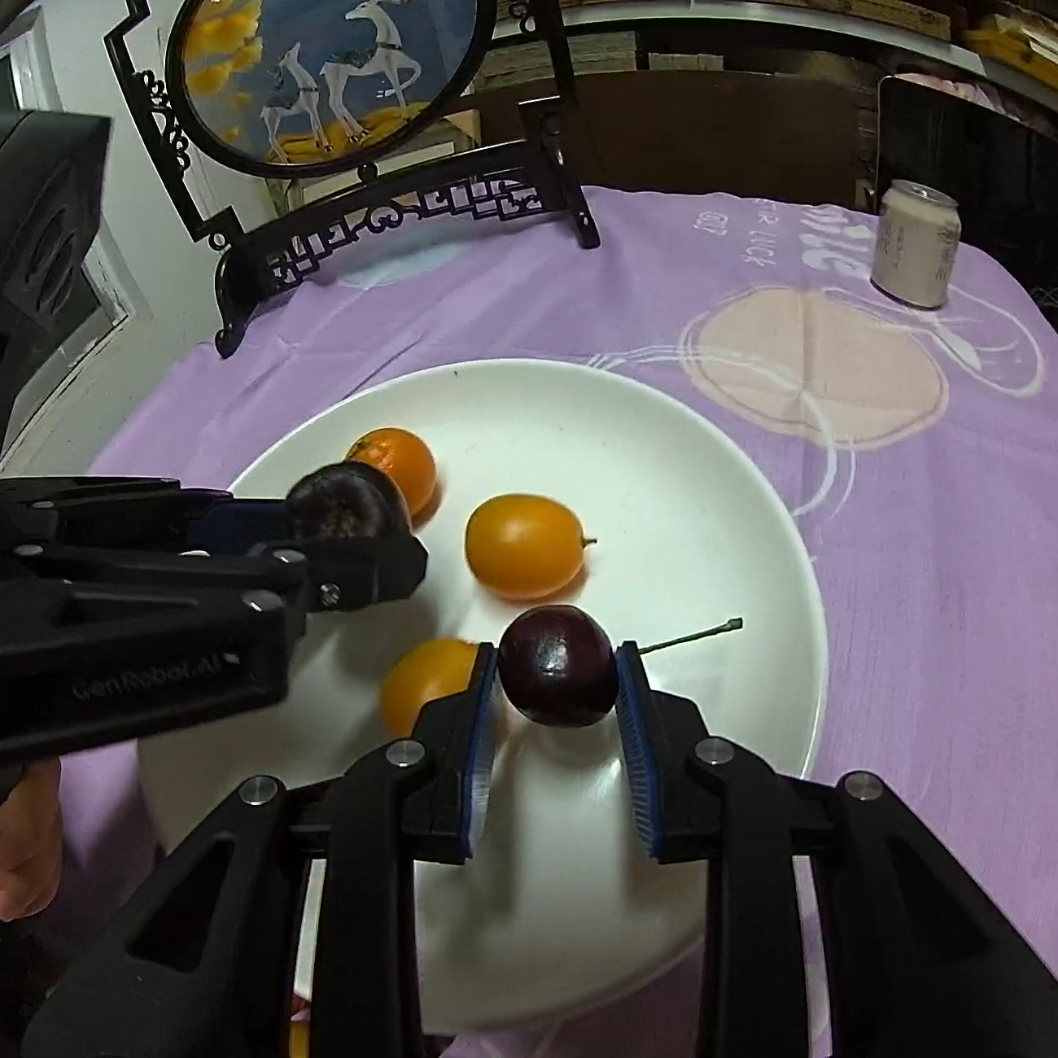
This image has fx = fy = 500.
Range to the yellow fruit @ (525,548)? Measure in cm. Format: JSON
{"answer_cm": 15.8}
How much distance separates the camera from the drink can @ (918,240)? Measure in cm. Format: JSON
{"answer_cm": 23.6}
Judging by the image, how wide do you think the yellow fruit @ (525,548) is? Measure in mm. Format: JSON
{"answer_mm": 40}
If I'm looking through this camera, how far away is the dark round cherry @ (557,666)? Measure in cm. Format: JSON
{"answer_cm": 10.5}
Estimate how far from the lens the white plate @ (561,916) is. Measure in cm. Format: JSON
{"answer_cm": 11.1}
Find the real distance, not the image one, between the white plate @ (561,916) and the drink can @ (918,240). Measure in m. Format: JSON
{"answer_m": 0.418}
